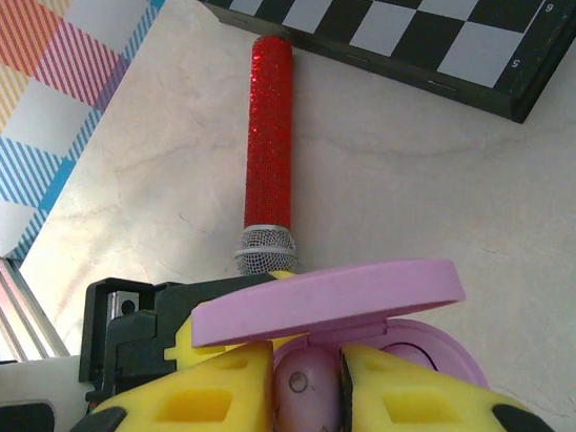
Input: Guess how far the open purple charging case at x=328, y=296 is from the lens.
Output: 0.072 m.
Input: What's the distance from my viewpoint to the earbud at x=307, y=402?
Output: 0.081 m.
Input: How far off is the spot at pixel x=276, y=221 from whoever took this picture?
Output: 0.333 m.
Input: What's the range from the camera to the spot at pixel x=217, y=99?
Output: 0.454 m.
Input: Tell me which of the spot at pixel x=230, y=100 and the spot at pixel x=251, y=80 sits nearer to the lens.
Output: The spot at pixel x=251, y=80.
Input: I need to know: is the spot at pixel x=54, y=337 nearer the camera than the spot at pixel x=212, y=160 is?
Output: No.
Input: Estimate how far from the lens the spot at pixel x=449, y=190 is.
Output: 0.297 m.
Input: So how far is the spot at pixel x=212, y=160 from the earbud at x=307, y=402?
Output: 0.376 m.
